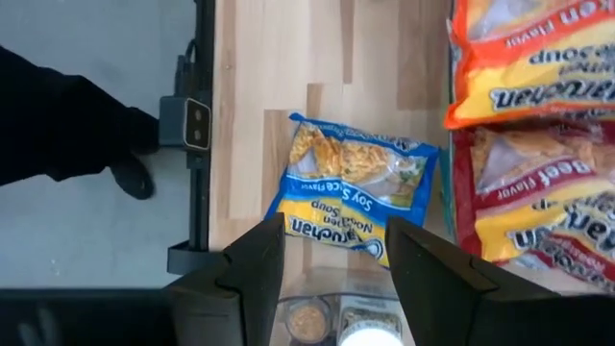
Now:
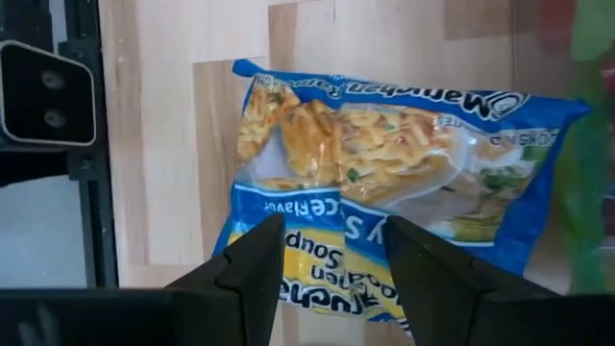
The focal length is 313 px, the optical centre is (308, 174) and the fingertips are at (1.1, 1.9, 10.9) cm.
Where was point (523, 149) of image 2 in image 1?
[416, 164]
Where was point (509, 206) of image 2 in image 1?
[414, 190]
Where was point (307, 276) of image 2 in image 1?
[321, 221]
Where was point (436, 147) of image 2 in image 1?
[382, 161]
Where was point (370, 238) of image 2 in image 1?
[353, 199]
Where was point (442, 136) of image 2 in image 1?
[384, 157]
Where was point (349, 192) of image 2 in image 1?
[345, 178]
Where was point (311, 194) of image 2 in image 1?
[327, 180]
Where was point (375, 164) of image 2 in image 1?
[357, 167]
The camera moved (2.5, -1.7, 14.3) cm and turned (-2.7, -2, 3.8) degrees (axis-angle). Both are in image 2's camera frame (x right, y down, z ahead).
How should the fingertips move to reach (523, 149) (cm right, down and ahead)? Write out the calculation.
Match in image 1: (416, 164)
Lens distortion: small
With the camera's turn undone = (416, 164) rotated by (2.7, 2, -3.8) degrees = (427, 141)
Parallax in x = 427 - 523 = -96 px
Pixels from centre = 427 - 308 = 119 px
Depth = (focal length * move right - pixels from centre * move ahead) / parallax = (313 * 2.5 - 119 * 14.3) / (-96) = (782.5 - 1701.7) / (-96) = -919.2 / (-96) = 9.6 cm
Right of the camera = (x - centre x) * depth / focal length = (523 - 308) * 9.6 / 313 = 6.6 cm
Down from the camera = (y - centre y) * depth / focal length = (149 - 174) * 9.6 / 313 = -0.8 cm
Offset = (right, down, depth) - fingertips = (6.6, -0.8, 9.6) - (1.1, 1.9, 10.9) = (5.5, -2.7, -1.3) cm
Is that point where the fingertips would close? no
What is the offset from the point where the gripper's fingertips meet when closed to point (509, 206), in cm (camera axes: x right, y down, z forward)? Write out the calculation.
Match in image 1: (414, 190)
Lens distortion: small
With the camera's turn undone = (414, 190) rotated by (2.7, 2, -3.8) degrees = (427, 168)
Parallax in x = 427 - 509 = -82 px
Pixels from centre = 427 - 308 = 119 px
Depth = (focal length * move right - pixels from centre * move ahead) / parallax = (313 * 2.5 - 119 * 14.3) / (-82) = (782.5 - 1701.7) / (-82) = -919.2 / (-82) = 11.2 cm
Right of the camera = (x - centre x) * depth / focal length = (509 - 308) * 11.2 / 313 = 7.2 cm
Down from the camera = (y - centre y) * depth / focal length = (206 - 174) * 11.2 / 313 = 1.1 cm
Offset = (right, down, depth) - fingertips = (7.2, 1.1, 11.2) - (1.1, 1.9, 10.9) = (6.1, -0.8, 0.3) cm
Is that point where the fingertips would close? no
